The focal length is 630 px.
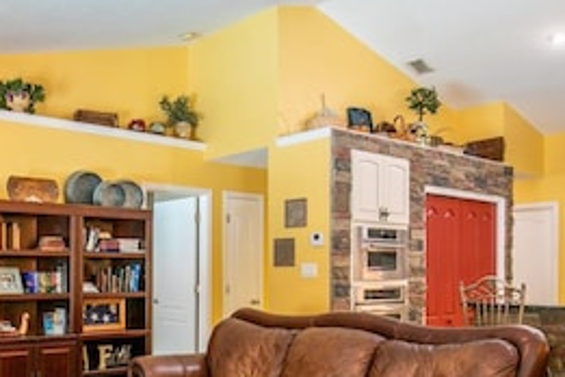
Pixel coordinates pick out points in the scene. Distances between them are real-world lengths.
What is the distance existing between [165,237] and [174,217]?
0.73 feet

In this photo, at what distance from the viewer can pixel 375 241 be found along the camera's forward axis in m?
5.77

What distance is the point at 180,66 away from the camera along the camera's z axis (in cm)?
653

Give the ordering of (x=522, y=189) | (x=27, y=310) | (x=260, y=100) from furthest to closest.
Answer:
(x=522, y=189)
(x=260, y=100)
(x=27, y=310)

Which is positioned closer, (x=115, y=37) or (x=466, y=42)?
(x=115, y=37)

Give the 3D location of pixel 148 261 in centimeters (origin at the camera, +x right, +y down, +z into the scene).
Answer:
(-119, 64, 545)

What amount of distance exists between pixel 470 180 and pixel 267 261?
2.37 metres

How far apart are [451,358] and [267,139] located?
3003mm

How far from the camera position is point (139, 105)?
6125 mm

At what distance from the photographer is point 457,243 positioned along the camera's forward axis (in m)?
6.81

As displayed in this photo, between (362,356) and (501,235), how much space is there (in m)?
4.26

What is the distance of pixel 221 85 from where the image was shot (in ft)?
20.5

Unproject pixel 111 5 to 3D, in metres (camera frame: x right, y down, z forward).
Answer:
(-1.25, -1.30, 4.59)

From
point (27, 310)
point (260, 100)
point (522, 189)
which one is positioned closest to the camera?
point (27, 310)

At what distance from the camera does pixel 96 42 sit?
5.42m

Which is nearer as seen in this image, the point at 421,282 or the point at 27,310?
the point at 27,310

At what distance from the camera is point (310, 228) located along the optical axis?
5.50m

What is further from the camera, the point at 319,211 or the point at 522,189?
the point at 522,189

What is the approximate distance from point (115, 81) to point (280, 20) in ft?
5.16

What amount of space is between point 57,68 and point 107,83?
516mm

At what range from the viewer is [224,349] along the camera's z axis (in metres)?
4.09

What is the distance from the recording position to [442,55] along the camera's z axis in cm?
683

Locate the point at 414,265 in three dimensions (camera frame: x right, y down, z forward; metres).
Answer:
(1.15, 0.73, 6.14)
